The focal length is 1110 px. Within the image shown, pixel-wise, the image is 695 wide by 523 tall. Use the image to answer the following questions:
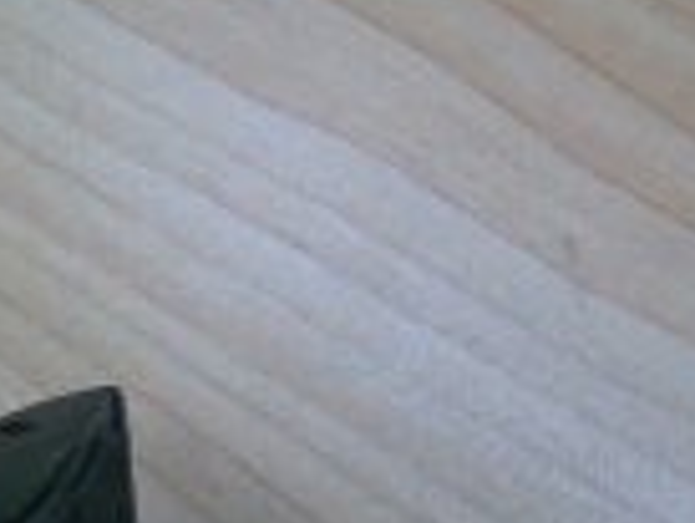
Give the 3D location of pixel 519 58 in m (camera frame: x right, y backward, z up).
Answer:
(0.022, -0.139, 0.025)

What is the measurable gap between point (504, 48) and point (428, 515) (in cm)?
6.3

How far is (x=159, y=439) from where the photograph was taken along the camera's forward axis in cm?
11.3

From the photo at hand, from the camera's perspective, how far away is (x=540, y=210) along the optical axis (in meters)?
0.126

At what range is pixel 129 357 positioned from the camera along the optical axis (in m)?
0.119

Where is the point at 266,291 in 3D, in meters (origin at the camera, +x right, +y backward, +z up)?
(-0.009, -0.122, -0.004)

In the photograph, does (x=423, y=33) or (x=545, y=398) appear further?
(x=423, y=33)

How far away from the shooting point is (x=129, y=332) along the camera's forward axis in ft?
0.396

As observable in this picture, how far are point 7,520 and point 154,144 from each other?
0.075 meters

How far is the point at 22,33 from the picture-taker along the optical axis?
147mm

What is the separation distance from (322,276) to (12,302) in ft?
0.111

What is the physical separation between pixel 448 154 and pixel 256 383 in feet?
0.120

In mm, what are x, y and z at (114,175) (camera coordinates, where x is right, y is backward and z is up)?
(-27, -133, 10)

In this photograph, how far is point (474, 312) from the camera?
0.389 feet

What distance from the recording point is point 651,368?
0.113m

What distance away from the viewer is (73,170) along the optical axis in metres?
0.134

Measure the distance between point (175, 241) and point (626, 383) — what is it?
52 mm

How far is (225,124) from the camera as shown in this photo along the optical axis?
0.136 metres

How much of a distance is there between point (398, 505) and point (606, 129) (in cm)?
5.4

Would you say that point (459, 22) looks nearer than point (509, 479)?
No
